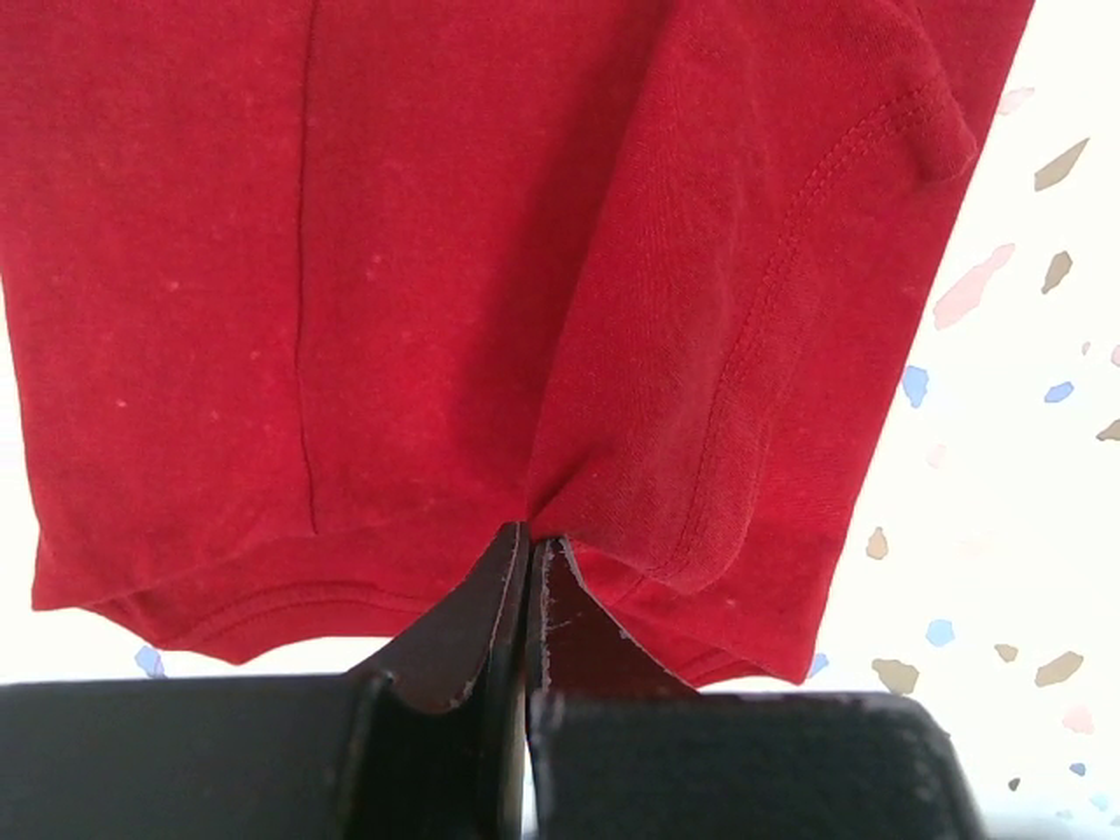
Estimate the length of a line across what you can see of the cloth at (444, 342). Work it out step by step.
Actual size ≈ 26.9 cm
Edge pixels: (13, 342), (909, 342)
Size in pixels = 909 - 13 = 896 px
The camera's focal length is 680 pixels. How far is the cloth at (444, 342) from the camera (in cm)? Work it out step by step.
Depth = focal length · actual size / size in pixels = 680 · 26.9 / 896 = 20.4 cm
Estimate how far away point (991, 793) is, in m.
0.307
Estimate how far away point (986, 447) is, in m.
0.230
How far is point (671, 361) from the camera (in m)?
0.172
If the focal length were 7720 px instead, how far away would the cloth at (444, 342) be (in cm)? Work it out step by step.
Depth = focal length · actual size / size in pixels = 7720 · 26.9 / 896 = 231.8 cm
